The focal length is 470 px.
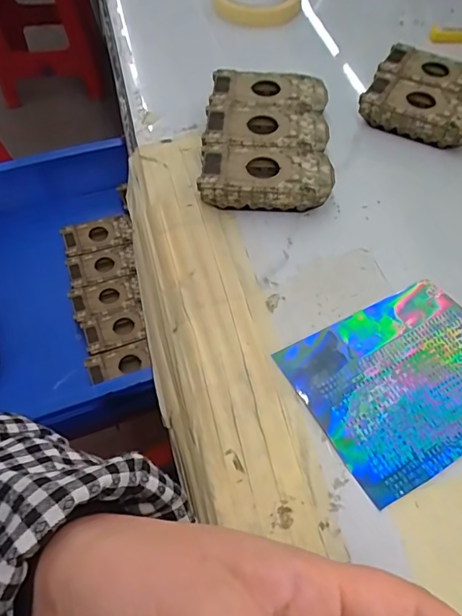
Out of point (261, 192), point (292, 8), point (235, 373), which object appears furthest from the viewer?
point (292, 8)

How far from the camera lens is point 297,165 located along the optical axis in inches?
13.93

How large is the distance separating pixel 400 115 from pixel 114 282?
1.238 feet

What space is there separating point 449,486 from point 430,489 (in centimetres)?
1.1

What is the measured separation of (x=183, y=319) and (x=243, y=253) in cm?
7.0

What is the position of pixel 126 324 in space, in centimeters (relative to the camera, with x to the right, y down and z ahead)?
(-12.4, 2.0, 56.8)

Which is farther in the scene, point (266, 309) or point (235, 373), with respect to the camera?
point (266, 309)

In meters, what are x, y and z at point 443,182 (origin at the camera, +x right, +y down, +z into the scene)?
(0.169, -0.100, 0.376)

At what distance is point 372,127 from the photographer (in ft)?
1.365

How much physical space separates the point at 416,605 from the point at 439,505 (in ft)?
0.343

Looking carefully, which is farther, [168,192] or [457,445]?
[168,192]

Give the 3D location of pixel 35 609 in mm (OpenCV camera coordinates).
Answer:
(-62, 96, 148)

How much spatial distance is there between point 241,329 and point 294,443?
0.077 meters

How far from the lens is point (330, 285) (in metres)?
0.322

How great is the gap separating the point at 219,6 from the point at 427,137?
289 millimetres

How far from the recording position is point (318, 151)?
1.210ft

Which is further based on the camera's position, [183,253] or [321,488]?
[183,253]

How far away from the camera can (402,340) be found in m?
0.294

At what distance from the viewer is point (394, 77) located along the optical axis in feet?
1.351

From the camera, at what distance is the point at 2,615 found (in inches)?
5.30

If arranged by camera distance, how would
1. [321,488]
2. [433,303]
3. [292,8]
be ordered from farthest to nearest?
[292,8] → [433,303] → [321,488]

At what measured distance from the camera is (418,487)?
0.243 metres

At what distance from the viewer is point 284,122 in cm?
38.2
